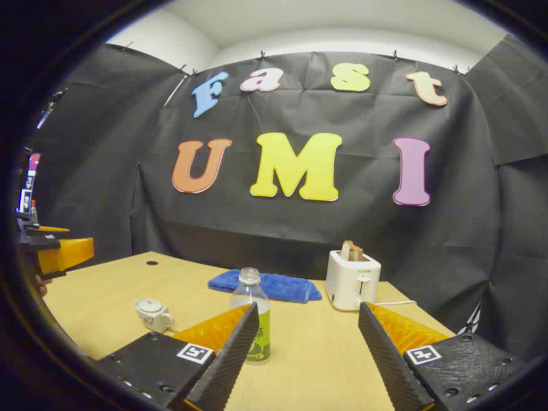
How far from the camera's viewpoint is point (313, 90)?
0.83 m

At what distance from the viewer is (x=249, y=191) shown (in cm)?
83.9

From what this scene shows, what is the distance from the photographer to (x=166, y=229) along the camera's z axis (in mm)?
958

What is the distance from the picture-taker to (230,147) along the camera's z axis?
91.2 centimetres

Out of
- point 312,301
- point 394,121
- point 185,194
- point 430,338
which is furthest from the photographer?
point 185,194

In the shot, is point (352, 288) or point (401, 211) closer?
point (352, 288)

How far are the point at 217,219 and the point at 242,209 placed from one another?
13.2 centimetres

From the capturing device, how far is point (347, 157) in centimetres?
72.0

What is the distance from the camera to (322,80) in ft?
2.70

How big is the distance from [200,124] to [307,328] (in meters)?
1.15

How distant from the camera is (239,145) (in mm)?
899

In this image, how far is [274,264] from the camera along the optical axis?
77.0 cm

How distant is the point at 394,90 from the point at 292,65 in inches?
23.32

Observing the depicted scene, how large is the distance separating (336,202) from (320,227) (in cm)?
12.2

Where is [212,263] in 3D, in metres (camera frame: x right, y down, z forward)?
(-0.292, 0.288, 0.861)

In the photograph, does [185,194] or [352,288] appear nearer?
[352,288]

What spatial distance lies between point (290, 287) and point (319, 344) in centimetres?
29.1

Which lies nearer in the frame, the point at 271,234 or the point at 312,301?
the point at 312,301

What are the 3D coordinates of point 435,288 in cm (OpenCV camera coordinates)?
(59.4, 35.5, 51.6)

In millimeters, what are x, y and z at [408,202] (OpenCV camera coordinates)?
(466, -20, 597)

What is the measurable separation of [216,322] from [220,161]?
89.3 centimetres

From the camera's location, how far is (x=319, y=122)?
0.79 m

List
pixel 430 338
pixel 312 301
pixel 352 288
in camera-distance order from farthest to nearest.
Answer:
pixel 312 301
pixel 352 288
pixel 430 338
